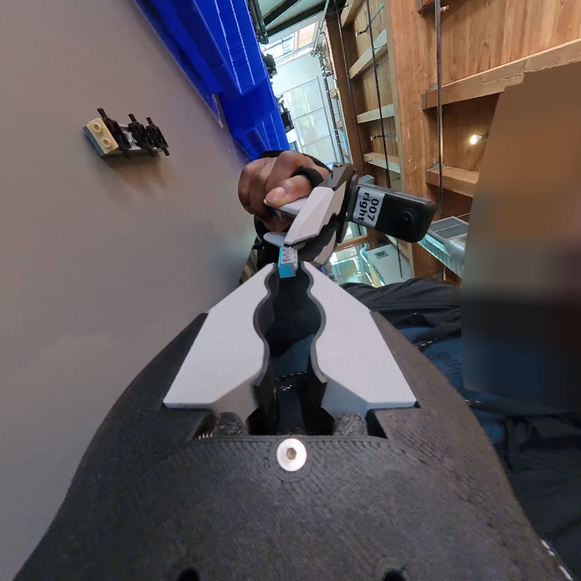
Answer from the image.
Question: closer one? the spot at pixel (300, 171) / the spot at pixel (39, 396)
Answer: spot at pixel (39, 396)

Question: The spot at pixel (199, 303) to the table near (94, 251), how far? Give it in metres. Number only.
Answer: 0.095

Question: Depth reading at the grey studded plate near (287, 254)? Give it in metres. Number only.
Answer: 0.150

Question: Tell me which of the spot at pixel (535, 511) and the table near (94, 251) sits nearer to the lens.
Answer: table near (94, 251)

Question: Estimate the distance between the camera and the spot at pixel (253, 242). Give it in metres. Number only.
Answer: 0.439

Question: From where this photo was taken, how far away is the spot at pixel (124, 201)? Give it in metres. Number only.
Answer: 0.166

Question: I want the depth gap: how far behind the spot at pixel (199, 303) is the spot at pixel (294, 425)? Give it in metres. Number only.
Answer: 0.056

Question: distance between the grey studded plate near (287, 254) and the spot at pixel (253, 242)? Give it in metres. Number only.
Answer: 0.303

